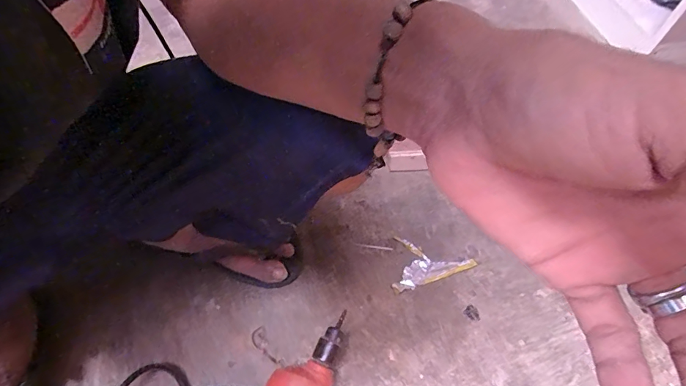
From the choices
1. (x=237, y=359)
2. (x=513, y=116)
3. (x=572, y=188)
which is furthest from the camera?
(x=237, y=359)

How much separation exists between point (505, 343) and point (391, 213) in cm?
26.1

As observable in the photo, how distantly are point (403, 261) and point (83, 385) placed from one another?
1.564 ft

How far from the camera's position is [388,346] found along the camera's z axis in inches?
22.93

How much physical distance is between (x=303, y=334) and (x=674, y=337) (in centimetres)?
50.0

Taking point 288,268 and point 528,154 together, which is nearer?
point 528,154

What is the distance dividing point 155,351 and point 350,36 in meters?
0.536

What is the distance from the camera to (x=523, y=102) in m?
0.117

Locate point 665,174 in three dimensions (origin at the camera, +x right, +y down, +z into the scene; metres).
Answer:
(0.083, -0.005, 0.105)

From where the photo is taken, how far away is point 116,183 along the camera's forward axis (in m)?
0.354

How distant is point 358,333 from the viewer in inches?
23.39

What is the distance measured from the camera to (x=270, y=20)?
239mm

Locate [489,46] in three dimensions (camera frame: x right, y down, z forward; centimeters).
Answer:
(4.9, -4.8, 13.5)

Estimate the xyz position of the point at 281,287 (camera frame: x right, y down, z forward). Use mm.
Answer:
(-95, 144, 625)

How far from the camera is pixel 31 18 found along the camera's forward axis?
0.221m

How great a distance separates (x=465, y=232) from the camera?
69.6cm

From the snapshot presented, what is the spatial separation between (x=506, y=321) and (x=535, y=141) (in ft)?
1.832

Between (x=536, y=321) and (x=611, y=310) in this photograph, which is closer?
(x=611, y=310)

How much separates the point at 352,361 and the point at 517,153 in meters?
0.510

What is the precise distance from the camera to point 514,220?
0.155 metres

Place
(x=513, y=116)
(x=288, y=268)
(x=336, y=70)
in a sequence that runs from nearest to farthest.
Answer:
(x=513, y=116), (x=336, y=70), (x=288, y=268)

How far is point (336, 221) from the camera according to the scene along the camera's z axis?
0.686 metres

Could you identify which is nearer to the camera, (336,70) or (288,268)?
(336,70)
